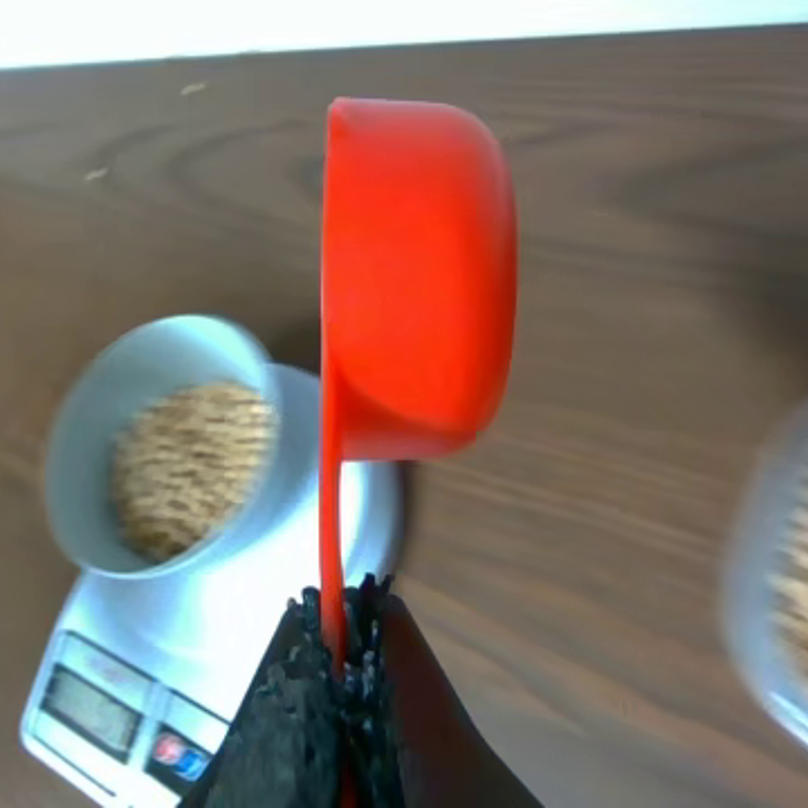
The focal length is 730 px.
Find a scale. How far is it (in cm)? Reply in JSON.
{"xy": [160, 640], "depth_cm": 32.9}
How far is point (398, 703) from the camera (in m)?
0.07
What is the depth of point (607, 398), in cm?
32.3
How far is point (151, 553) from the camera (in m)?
0.33
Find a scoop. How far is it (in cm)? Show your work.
Location: (418, 212)
Edges: (325, 383), (504, 385)
Apparent size = √((504 − 325)² + (385 − 383)²) = 179 px
Physical size ≈ 2.5 cm
Depth = focal length × physical size / apparent size = 730 × 2.5 / 179 = 10.2 cm
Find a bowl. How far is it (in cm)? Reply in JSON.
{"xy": [180, 351], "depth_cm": 34.8}
